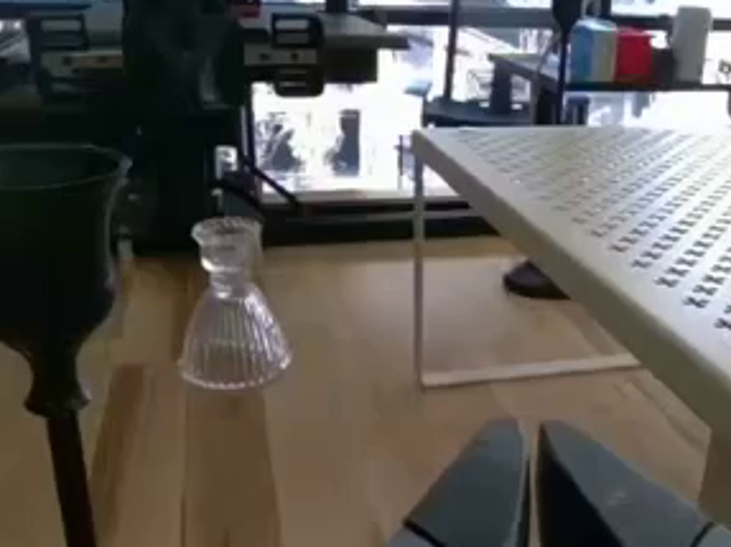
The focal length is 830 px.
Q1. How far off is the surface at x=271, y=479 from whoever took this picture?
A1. 422 mm

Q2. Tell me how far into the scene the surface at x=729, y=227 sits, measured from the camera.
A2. 290 mm

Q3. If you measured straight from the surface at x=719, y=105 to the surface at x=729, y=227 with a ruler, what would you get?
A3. 3194 mm

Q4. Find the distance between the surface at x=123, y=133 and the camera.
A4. 731 mm

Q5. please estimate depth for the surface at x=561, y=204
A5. 317 mm

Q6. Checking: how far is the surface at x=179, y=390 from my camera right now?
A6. 512 mm

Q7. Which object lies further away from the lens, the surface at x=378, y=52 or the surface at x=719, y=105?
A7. The surface at x=719, y=105

